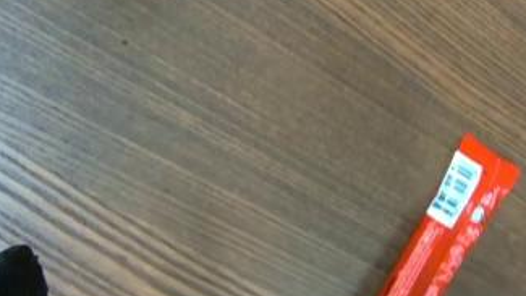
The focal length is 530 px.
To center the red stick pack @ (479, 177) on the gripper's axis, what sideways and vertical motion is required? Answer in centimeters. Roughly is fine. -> right: 8 and down: 8
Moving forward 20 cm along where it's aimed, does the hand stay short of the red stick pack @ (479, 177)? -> Nope
